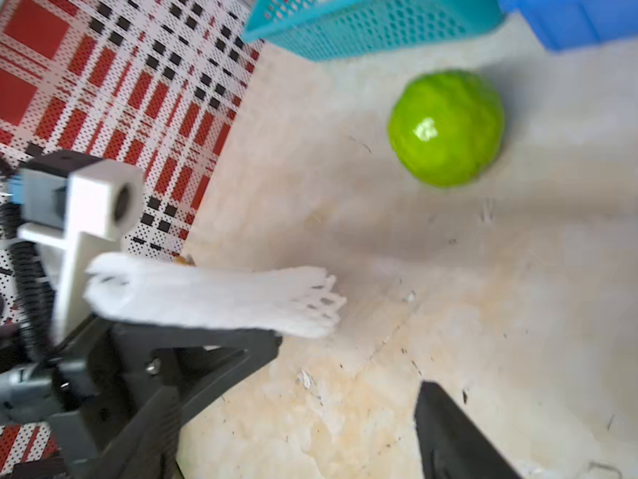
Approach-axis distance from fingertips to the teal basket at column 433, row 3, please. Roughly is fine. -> About 25 cm.
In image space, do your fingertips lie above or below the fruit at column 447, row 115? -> Below.
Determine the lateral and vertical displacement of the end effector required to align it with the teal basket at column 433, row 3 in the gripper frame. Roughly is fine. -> 11 cm to the right; 9 cm up.
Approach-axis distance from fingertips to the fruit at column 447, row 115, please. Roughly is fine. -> About 17 cm.
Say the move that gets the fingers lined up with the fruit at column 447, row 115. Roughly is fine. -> 10 cm to the right; 3 cm up.
